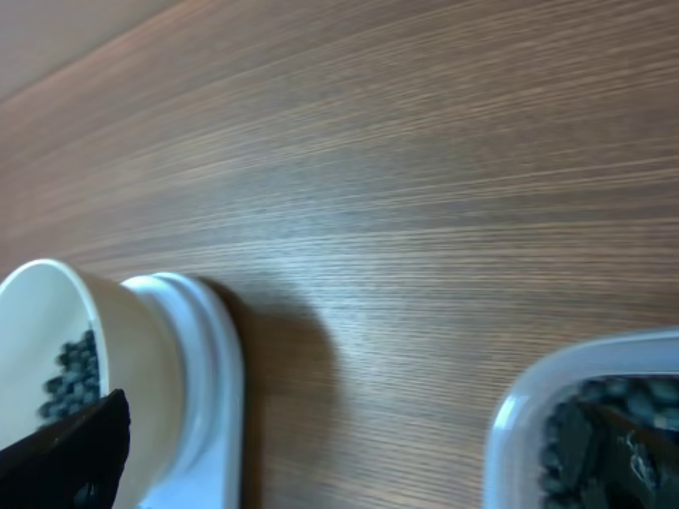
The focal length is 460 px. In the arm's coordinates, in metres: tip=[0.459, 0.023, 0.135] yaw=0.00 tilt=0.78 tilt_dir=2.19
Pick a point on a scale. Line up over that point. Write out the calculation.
Scale: pixel (201, 482)
Spot straight below the gripper: (507, 375)
Offset right in the picture ≈ -0.184 m
Offset up in the picture ≈ -0.072 m
Picture right, in the arm's axes = (cos(yaw), sin(yaw)) = (cos(0.00), sin(0.00)) = (1.000, 0.000)
Picture up, in the arm's axes = (-sin(yaw), cos(yaw)) = (0.000, 1.000)
Move = offset right * picture right + offset up * picture up = -0.184 * (1.000, 0.000) + (-0.072) * (0.000, 1.000) = (-0.184, -0.072) m
Goal = tip + move = (0.459, 0.023) + (-0.184, -0.072) = (0.275, -0.049) m
Distance to move = sqrt((-0.184)^2 + (-0.072)^2) = 0.198 m
Lined up already (within 0.02 m)? 0.198 >= 0.02, so no
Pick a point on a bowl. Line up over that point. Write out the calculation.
Bowl: pixel (53, 303)
Spot straight below the gripper: (507, 375)
Offset right in the picture ≈ -0.287 m
Offset up in the picture ≈ 0.040 m
Picture right, in the arm's axes = (cos(yaw), sin(yaw)) = (cos(0.00), sin(0.00)) = (1.000, 0.000)
Picture up, in the arm's axes = (-sin(yaw), cos(yaw)) = (0.000, 1.000)
Move = offset right * picture right + offset up * picture up = -0.287 * (1.000, 0.000) + 0.040 * (0.000, 1.000) = (-0.287, 0.040) m
Goal = tip + move = (0.459, 0.023) + (-0.287, 0.040) = (0.172, 0.063) m
Distance to move = sqrt((-0.287)^2 + 0.040^2) = 0.290 m
Lined up already (within 0.02 m)? 0.290 >= 0.02, so no
